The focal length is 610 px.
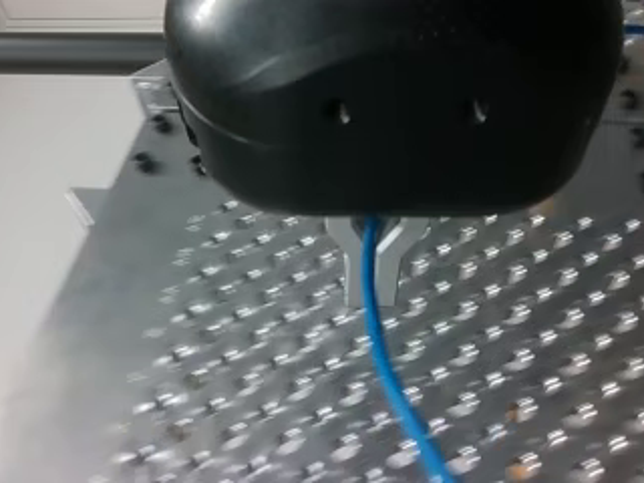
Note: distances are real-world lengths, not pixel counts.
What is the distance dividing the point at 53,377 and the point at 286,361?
0.298 feet

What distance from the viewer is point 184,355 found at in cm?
23.9

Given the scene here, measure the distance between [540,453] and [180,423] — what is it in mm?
126

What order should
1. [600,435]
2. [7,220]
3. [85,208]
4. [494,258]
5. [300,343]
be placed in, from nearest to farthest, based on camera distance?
[600,435]
[300,343]
[494,258]
[85,208]
[7,220]

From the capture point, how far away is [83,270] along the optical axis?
0.272 metres

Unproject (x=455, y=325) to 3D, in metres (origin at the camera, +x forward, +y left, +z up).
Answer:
(0.239, -0.053, -0.033)

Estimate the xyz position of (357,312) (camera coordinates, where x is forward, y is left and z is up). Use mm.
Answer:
(246, -14, -29)

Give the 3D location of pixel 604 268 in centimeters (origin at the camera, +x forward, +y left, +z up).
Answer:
(25.1, -11.6, -1.1)

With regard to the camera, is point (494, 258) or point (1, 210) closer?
point (494, 258)

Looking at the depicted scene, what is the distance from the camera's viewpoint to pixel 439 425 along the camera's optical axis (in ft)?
0.700

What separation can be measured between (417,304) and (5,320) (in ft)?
3.622

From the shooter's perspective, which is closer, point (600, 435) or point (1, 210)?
point (600, 435)

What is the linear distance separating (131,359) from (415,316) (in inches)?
4.47

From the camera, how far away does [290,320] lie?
0.806 ft

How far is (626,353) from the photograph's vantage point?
22.6 centimetres

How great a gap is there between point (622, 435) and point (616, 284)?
65 mm

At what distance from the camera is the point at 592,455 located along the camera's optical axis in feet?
0.664

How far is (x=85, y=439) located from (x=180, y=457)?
0.120 ft

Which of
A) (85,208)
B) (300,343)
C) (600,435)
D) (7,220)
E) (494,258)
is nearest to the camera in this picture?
(600,435)

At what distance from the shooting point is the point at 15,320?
3.756 feet

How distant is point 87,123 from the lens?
57.52 inches

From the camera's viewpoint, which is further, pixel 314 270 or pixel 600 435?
pixel 314 270

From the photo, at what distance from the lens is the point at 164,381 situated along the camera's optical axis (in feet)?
0.763
